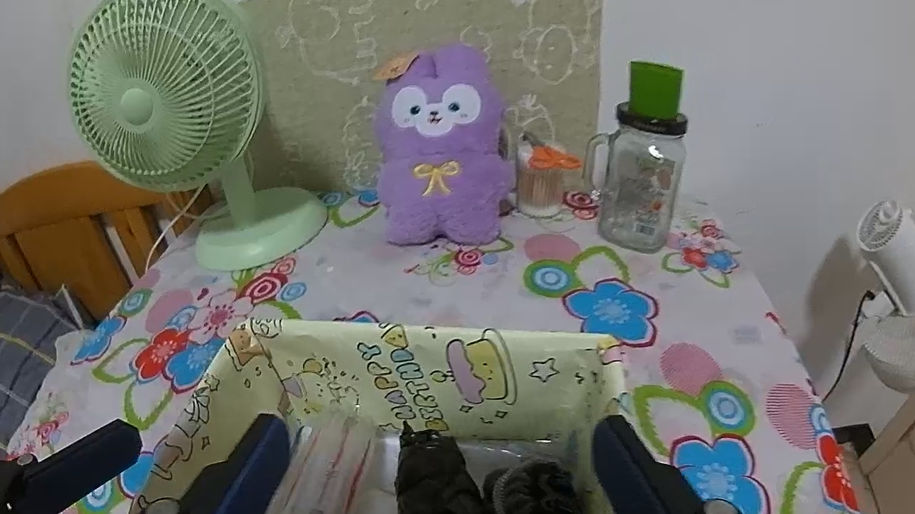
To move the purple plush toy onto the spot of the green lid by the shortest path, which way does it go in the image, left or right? right
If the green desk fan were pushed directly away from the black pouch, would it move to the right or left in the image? left
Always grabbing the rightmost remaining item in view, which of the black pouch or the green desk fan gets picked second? the green desk fan
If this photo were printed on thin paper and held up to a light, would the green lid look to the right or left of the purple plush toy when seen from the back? left
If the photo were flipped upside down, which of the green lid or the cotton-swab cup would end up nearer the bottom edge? the green lid
